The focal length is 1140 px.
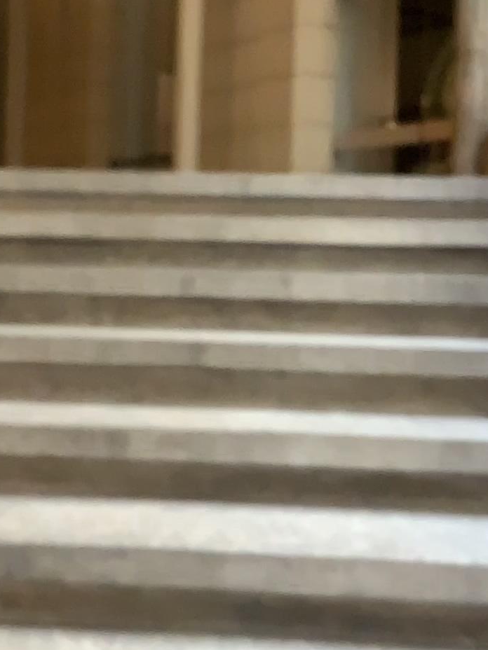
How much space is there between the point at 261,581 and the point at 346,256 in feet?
4.37

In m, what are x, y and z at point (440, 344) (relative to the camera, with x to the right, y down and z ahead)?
(0.44, 0.05, 2.57)

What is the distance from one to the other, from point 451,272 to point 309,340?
574mm

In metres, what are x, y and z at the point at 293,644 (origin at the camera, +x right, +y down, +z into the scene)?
(0.08, 0.51, 1.86)

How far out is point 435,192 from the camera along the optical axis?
11.5ft

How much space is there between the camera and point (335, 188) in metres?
3.59

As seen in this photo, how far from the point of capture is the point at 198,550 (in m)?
1.93

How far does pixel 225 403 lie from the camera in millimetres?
2438

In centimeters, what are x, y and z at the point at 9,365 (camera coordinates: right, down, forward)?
(-53, 9, 262)

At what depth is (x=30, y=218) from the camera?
3.44 metres

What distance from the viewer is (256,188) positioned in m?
3.63

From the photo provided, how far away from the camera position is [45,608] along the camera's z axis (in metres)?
1.99

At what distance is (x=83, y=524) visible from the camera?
79.1 inches

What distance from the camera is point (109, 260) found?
123 inches
